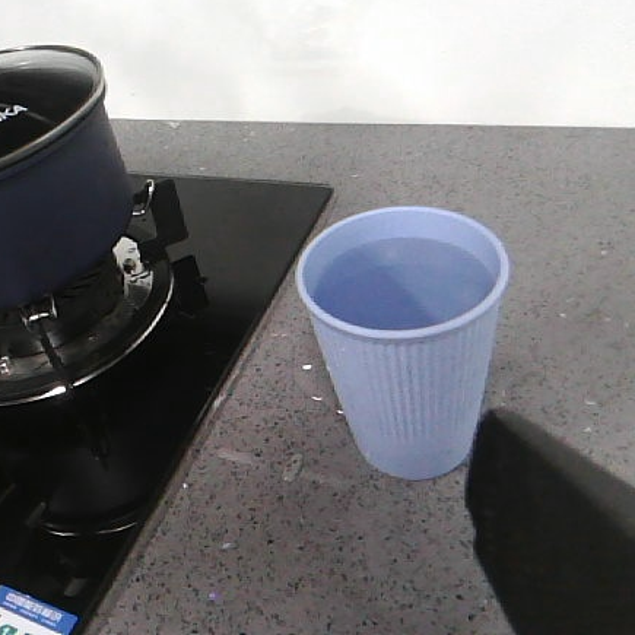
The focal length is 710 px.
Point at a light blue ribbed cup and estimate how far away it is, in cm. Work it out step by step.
Location: (402, 285)
Edges: (364, 456), (416, 207)
Apparent size = √((416 − 364)² + (456 − 207)²) = 254 px
True size ≈ 11.9 cm
Distance = focal length × true size / apparent size = 710 × 11.9 / 254 = 33.3 cm
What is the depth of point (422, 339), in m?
0.26
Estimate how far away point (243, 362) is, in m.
0.42
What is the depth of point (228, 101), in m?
0.65
